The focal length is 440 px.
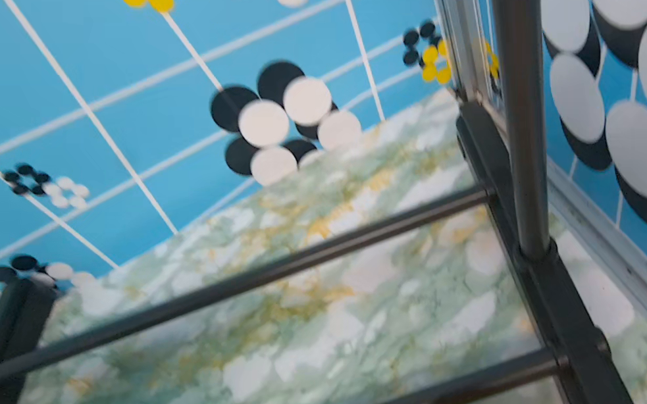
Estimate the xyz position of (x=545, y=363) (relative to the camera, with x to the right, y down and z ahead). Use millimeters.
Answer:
(149, 101, 266)

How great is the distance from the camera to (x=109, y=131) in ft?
1.720

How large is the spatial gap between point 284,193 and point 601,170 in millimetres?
348

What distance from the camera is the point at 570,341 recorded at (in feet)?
0.867

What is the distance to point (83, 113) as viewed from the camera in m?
0.509

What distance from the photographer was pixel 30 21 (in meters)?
0.454

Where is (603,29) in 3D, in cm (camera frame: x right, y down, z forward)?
(21.2, -12.2, 31.1)

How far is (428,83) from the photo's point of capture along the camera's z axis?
1.892 ft

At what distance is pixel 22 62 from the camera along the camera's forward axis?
47.1 centimetres

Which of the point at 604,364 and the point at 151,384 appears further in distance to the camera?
the point at 151,384

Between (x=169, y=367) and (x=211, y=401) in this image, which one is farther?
(x=169, y=367)

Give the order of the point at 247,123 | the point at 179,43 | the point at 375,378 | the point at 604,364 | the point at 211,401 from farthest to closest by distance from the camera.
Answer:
the point at 247,123
the point at 179,43
the point at 211,401
the point at 375,378
the point at 604,364

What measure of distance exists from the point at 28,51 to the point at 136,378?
0.978ft

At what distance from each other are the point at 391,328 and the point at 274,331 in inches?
4.58

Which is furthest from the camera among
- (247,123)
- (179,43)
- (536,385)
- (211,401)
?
(247,123)

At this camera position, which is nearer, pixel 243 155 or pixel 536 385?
pixel 536 385

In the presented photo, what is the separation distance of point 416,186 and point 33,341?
0.457 m

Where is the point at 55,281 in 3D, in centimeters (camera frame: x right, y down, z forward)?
(-32.3, 9.6, 61.3)

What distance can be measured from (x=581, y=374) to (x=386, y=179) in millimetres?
288

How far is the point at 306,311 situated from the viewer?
0.424 metres

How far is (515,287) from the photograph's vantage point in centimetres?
34.5

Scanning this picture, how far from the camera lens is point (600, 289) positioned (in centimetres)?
31.2

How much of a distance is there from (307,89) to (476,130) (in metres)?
0.214
